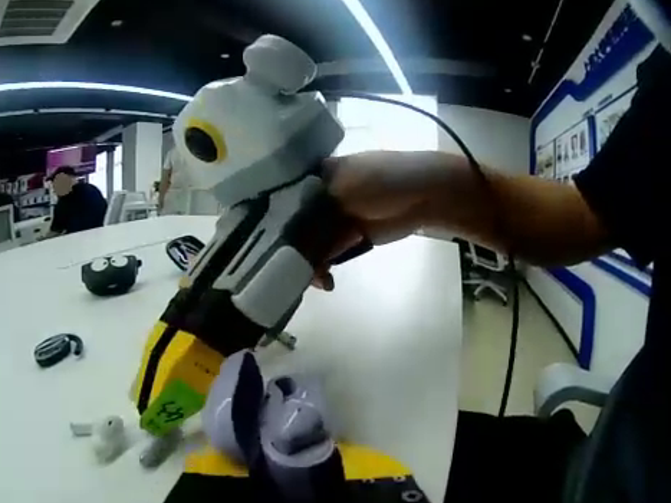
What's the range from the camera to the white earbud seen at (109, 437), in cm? 8.4 cm
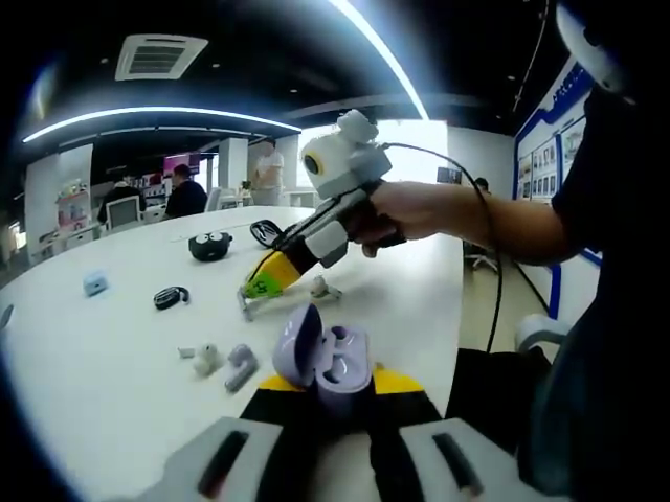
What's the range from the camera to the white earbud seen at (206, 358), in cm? 11.1 cm
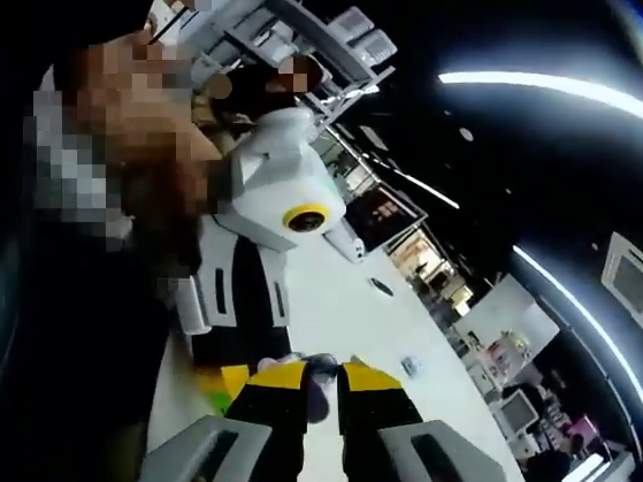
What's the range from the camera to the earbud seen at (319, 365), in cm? 11.5 cm
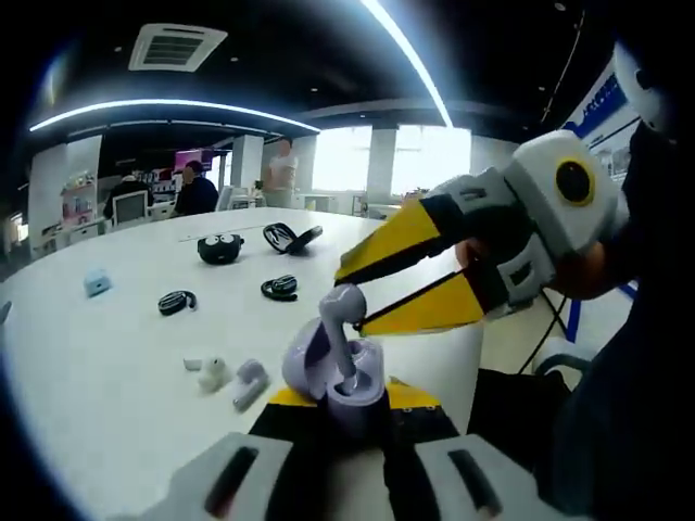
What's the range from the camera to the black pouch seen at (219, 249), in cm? 29.0 cm
